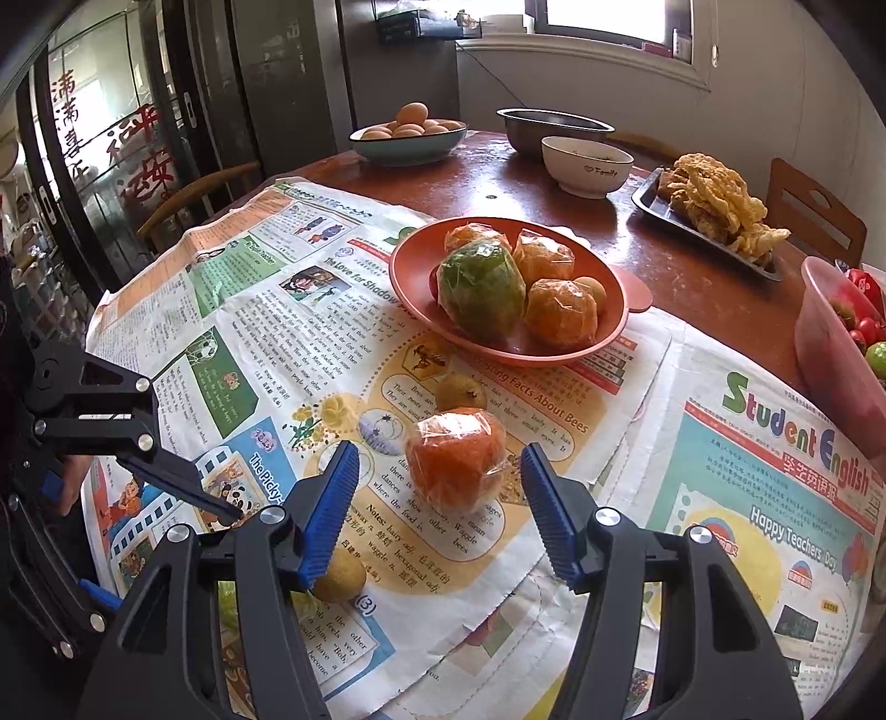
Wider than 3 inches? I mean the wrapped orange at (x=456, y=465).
No

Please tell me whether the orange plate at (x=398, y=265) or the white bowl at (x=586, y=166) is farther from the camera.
white bowl

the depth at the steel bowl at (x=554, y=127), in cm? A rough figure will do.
36

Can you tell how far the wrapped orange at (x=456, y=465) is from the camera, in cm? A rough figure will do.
12

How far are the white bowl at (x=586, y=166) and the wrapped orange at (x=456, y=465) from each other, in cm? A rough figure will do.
34

